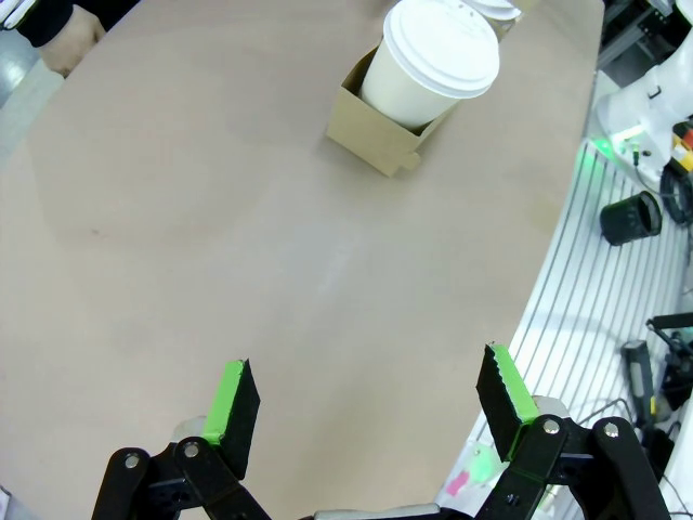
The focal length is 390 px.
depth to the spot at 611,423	8.2 cm
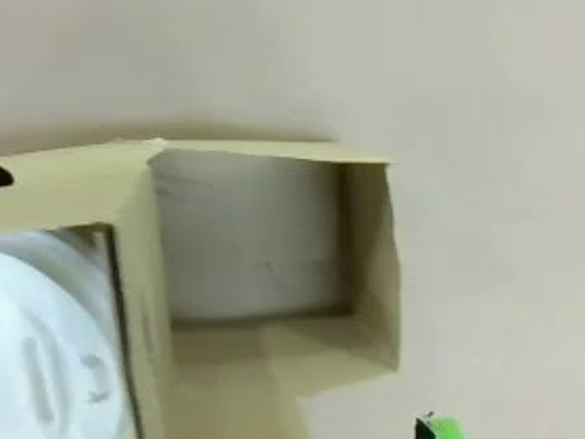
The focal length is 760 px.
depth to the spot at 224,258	36.4 cm
